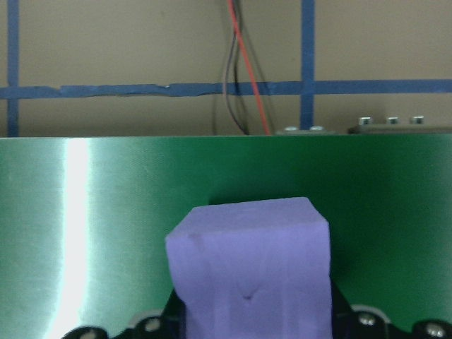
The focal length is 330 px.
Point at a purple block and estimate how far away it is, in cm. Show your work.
Position in the image: (250, 261)
Edge pixels: (171, 273), (329, 267)
Size in pixels = sqrt((329 - 171)^2 + (273 - 267)^2) = 158 px
Physical size: about 6.2 cm
Depth = focal length * physical size / size in pixels = 330 * 6.2 / 158 = 12.9 cm
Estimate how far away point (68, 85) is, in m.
0.26
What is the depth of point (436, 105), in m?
0.25
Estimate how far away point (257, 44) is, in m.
0.26
